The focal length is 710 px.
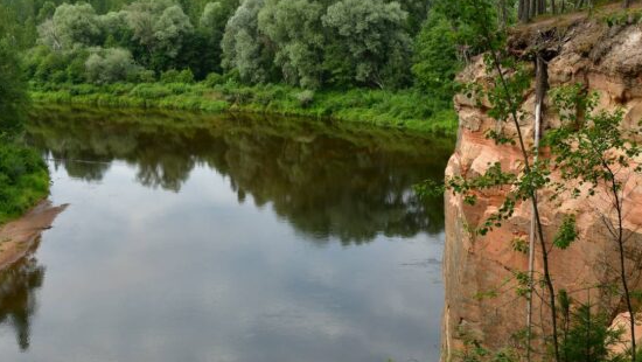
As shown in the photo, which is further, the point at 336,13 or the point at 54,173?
the point at 336,13

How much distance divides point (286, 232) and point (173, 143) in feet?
67.9

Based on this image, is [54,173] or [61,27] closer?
[54,173]

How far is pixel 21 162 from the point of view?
32.3 meters

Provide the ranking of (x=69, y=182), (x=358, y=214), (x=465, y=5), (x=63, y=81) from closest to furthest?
(x=465, y=5), (x=358, y=214), (x=69, y=182), (x=63, y=81)

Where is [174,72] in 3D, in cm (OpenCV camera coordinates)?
(-1316, -972, 6476)

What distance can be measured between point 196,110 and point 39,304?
39.0 m

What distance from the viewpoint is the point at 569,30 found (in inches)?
429

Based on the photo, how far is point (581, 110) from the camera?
1045 centimetres

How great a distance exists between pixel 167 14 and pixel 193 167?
3450 cm

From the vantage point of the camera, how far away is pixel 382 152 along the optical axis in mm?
39196

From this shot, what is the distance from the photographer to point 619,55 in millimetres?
9729

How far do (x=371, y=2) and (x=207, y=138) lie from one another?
14686 millimetres

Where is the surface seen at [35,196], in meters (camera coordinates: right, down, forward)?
(-11.90, 0.66, 30.32)

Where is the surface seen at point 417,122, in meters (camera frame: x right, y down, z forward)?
(6.09, -3.73, 44.86)

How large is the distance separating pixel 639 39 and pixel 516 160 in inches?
97.2

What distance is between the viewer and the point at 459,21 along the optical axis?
6.43m

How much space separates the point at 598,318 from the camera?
7.44 meters

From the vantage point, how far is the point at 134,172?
37.0 metres

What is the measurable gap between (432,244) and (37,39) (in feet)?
213

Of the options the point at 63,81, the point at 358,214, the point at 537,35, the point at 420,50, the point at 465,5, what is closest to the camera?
the point at 465,5

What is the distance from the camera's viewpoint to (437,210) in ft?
93.2

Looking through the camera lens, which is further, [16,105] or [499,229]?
[16,105]
